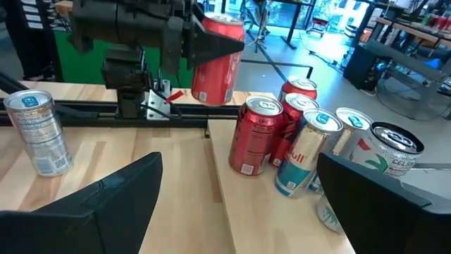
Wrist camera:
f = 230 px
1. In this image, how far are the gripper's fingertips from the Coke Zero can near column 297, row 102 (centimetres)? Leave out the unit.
26.4
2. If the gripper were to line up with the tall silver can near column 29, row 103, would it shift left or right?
left
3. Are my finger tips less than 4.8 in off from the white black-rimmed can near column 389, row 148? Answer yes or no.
no
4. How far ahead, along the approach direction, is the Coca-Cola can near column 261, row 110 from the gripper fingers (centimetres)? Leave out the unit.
20.4
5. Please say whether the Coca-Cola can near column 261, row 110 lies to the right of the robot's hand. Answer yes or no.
yes
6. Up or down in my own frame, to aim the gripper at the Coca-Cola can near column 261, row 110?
down
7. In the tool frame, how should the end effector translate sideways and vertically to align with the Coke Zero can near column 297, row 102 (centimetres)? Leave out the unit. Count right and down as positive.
[10.0, 3.5]
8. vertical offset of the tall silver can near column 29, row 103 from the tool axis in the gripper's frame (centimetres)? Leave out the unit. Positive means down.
2.5
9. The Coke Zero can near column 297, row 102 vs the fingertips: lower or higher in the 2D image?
higher
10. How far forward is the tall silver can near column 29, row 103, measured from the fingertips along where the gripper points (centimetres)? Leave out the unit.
20.0
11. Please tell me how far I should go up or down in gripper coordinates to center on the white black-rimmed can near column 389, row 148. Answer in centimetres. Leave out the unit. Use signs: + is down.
4.8
